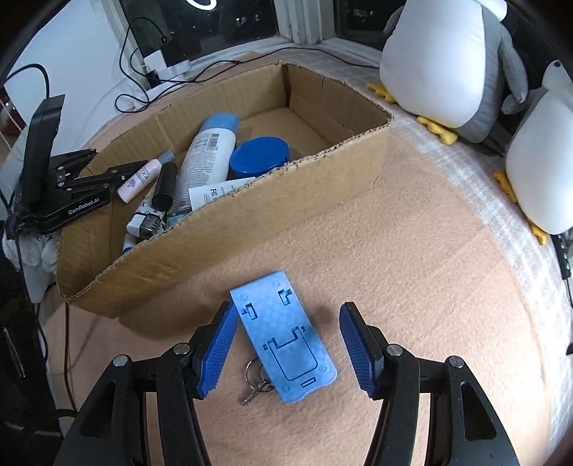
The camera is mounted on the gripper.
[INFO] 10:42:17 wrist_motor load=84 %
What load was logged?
The logged wrist motor load was 84 %.
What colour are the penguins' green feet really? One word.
Yellow
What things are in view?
There is a cardboard box of bottles and tubes, a flat blue plastic piece, a metal key ring, penguin plush toys, black cables and a black gripper.
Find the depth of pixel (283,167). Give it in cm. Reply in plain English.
Roughly 9.8 cm.
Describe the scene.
A black two-fingered gripper with blue pads reaches over a light brown surface toward a flat blue plastic piece. Behind it is an open cardboard container holding bottles, tubes and other small items. Penguin plush toys sit at the upper right, and black cables run along the back.
